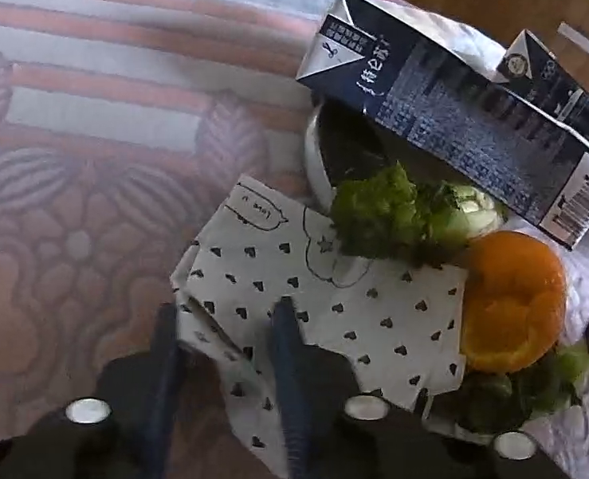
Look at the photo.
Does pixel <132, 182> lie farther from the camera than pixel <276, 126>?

No.

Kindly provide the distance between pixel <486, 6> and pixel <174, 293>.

I get 0.414 m.

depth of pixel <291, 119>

0.193 m, roughly.

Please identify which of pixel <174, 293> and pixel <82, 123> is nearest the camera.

Pixel <174, 293>, it seems.

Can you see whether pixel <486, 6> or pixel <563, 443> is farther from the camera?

That would be pixel <486, 6>.

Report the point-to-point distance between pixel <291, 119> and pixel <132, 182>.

Somewhere around 0.072 m.

